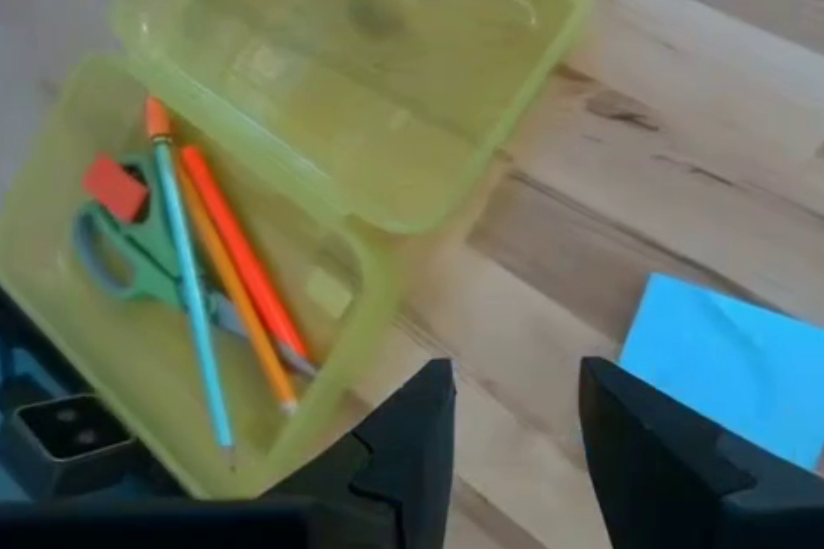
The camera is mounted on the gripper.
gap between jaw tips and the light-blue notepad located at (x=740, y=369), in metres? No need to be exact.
0.14
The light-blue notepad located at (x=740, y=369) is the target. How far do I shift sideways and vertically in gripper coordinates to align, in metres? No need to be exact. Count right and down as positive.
0.09, 0.05
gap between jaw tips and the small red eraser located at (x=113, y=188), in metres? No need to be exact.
0.30
